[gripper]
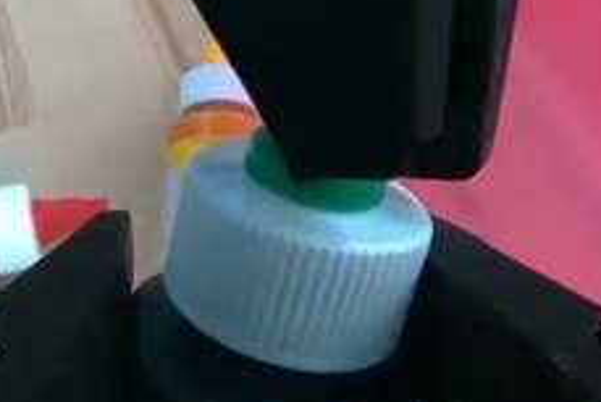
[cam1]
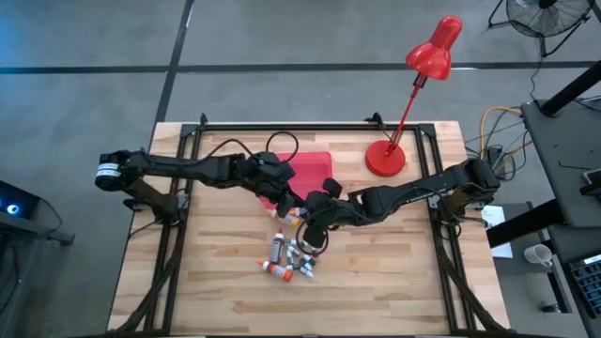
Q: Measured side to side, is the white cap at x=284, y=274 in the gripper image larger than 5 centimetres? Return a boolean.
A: False
